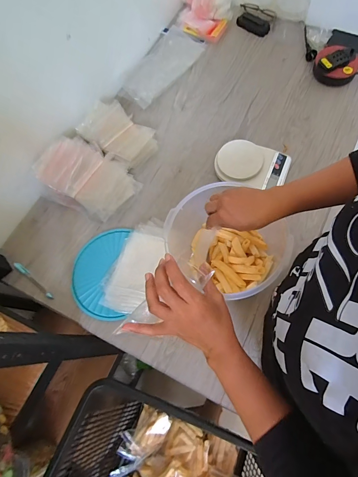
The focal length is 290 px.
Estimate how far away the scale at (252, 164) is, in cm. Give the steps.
Opposite edges: (215, 156), (288, 172)
Physical size ≈ 18.7 cm
Apparent size = sqrt((288 - 215)^2 + (172 - 156)^2) = 75 px
Depth = focal length * physical size / apparent size = 290 * 18.7 / 75 = 72.3 cm
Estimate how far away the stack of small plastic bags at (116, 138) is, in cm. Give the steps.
Opposite edges: (90, 111), (149, 158)
Physical size ≈ 19.6 cm
Apparent size = sqrt((149 - 90)^2 + (158 - 111)^2) = 75 px
Depth = focal length * physical size / apparent size = 290 * 19.6 / 75 = 75.8 cm
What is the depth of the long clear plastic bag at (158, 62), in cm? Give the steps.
Opposite edges: (188, 36), (132, 101)
Physical size ≈ 25.5 cm
Apparent size = sqrt((188 - 132)^2 + (101 - 36)^2) = 86 px
Depth = focal length * physical size / apparent size = 290 * 25.5 / 86 = 86.0 cm
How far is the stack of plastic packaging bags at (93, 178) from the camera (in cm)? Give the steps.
Opposite edges: (43, 152), (123, 204)
Physical size ≈ 22.8 cm
Apparent size = sqrt((123 - 43)^2 + (204 - 152)^2) = 95 px
Depth = focal length * physical size / apparent size = 290 * 22.8 / 95 = 69.6 cm
